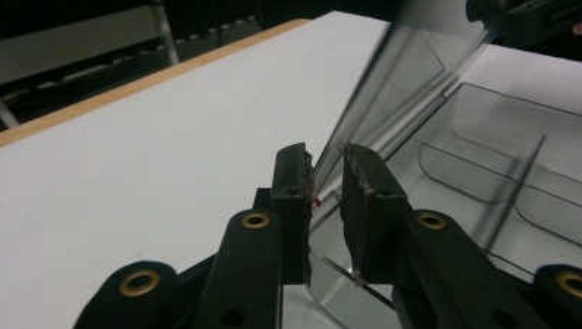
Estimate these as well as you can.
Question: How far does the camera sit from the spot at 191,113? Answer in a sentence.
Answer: Relative to the camera, the spot at 191,113 sits at a depth of 0.304 meters.

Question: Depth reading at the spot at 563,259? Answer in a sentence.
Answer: The camera is separated from the spot at 563,259 by 0.169 meters.

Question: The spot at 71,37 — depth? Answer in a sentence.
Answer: The spot at 71,37 has a depth from the camera of 1.403 meters.

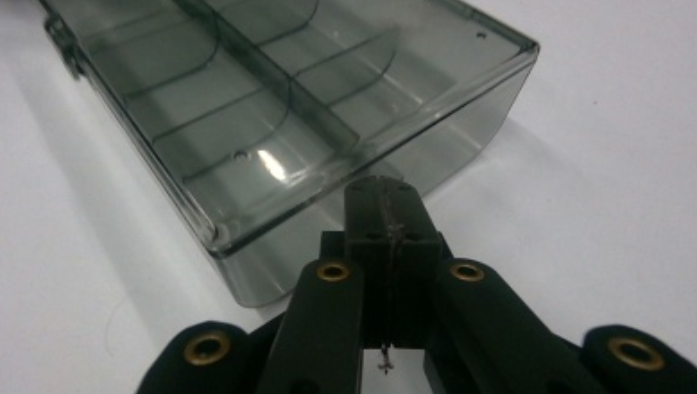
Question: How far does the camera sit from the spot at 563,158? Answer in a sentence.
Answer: Relative to the camera, the spot at 563,158 sits at a depth of 0.170 meters.

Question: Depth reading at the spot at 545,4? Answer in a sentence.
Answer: The camera is separated from the spot at 545,4 by 0.250 meters.

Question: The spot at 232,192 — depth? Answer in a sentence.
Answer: The spot at 232,192 has a depth from the camera of 0.147 meters.

